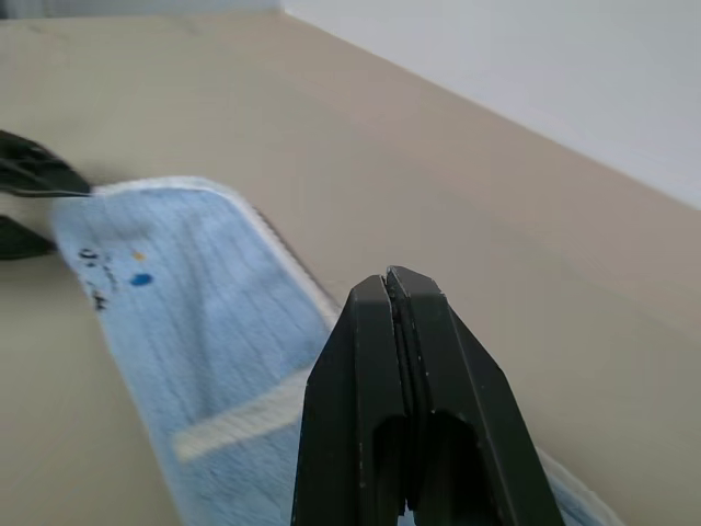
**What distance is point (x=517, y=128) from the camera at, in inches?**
The estimated depth of point (x=517, y=128) from the camera is 18.2 in.

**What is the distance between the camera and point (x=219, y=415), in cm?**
The camera sees point (x=219, y=415) at a depth of 17.0 cm.

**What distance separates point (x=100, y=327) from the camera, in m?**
The distance between the lens and point (x=100, y=327) is 0.204 m.

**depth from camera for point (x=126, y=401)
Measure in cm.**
Relative to the camera, point (x=126, y=401) sits at a depth of 17.5 cm.

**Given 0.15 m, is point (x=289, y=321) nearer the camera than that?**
No.

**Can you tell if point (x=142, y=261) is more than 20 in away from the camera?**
No.

